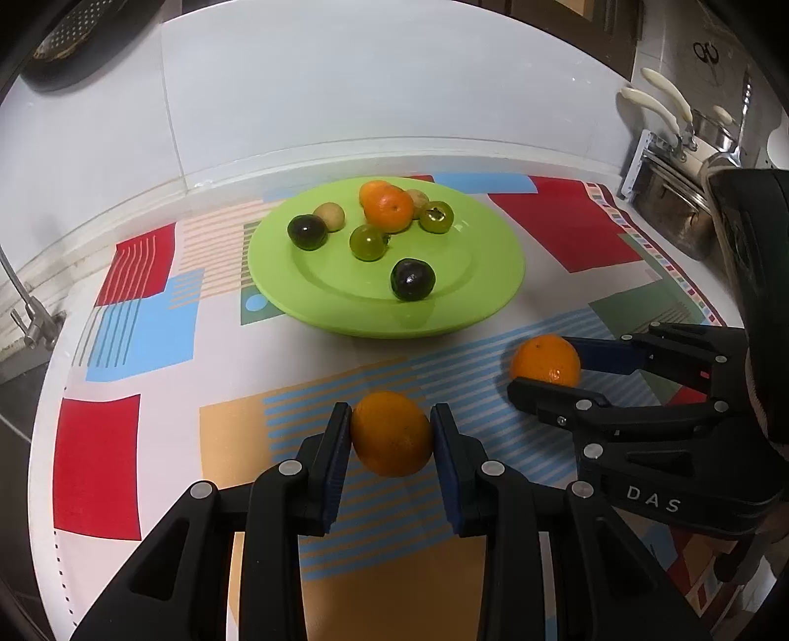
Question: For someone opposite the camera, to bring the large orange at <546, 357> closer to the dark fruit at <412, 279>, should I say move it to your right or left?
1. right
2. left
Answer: 1

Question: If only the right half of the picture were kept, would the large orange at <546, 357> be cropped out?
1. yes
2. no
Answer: 2

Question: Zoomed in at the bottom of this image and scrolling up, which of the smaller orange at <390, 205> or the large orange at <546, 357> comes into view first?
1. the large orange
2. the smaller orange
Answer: 1

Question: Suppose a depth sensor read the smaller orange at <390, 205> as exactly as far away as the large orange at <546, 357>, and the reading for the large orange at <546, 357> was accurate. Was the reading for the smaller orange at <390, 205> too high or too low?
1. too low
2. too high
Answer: 1

